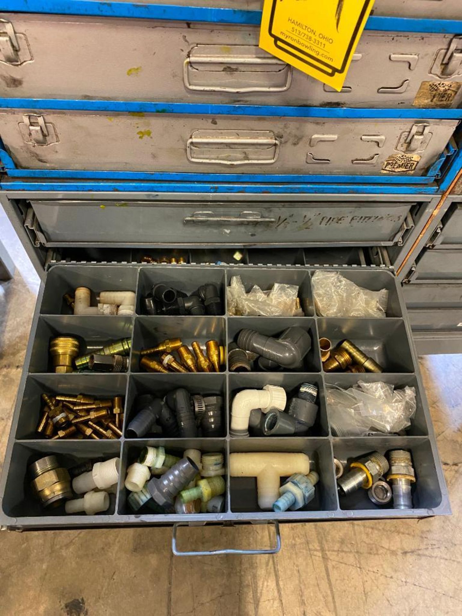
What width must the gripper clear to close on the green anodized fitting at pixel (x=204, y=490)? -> Around 2.4 cm.
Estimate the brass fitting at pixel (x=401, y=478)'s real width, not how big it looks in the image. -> Around 3.0 cm.
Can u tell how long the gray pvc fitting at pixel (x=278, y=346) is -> Around 8.3 cm.
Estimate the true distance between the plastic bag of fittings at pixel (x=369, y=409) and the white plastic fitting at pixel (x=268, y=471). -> Around 13.4 cm.
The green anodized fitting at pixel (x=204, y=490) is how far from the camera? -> Around 60.6 cm.
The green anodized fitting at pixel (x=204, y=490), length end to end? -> Around 4.9 cm.
